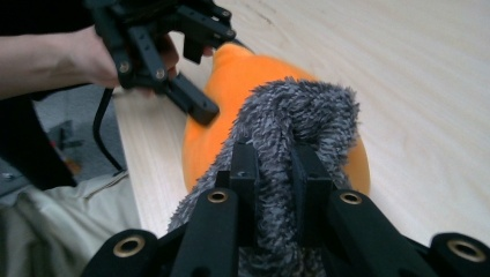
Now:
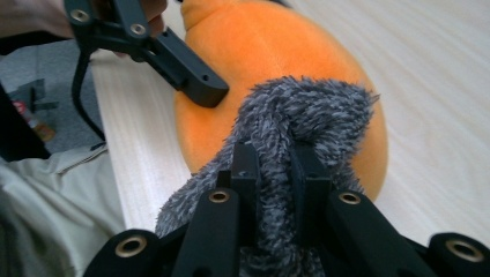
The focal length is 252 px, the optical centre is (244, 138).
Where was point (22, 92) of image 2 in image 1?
[53, 133]
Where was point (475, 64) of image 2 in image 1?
[446, 74]
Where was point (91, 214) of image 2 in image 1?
[114, 231]
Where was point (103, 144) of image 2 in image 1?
[123, 171]
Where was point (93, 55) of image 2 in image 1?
[115, 90]
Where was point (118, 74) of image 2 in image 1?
[136, 107]
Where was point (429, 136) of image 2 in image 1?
[406, 140]
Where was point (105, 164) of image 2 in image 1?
[125, 187]
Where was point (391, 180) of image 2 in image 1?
[371, 180]
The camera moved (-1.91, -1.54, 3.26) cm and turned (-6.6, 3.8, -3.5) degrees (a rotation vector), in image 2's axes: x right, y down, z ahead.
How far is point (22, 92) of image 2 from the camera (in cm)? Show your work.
Same point in image 1: (53, 133)
Lens distortion: small
Without the rotation = (53, 133) rotated by (6.6, -3.8, 3.5) degrees = (24, 90)
Disparity in x = 24 - 22 = 2 px, too small to triangulate
Estimated depth ≈ 119.3 cm
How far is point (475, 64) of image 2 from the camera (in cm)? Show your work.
Same point in image 1: (446, 74)
Lens distortion: small
Without the rotation = (446, 74) rotated by (6.6, -3.8, 3.5) degrees = (430, 58)
Disparity in x = 430 - 475 = -45 px
Pixels from centre = 430 - 244 = 186 px
Depth = (focal length · move right - pixels from centre · move ahead) / disparity = (252 · (-1.91) - 186 · 3.26) / (-45) = (-481.32 - 606.36) / (-45) = -1087.68 / (-45) = 24.2 cm
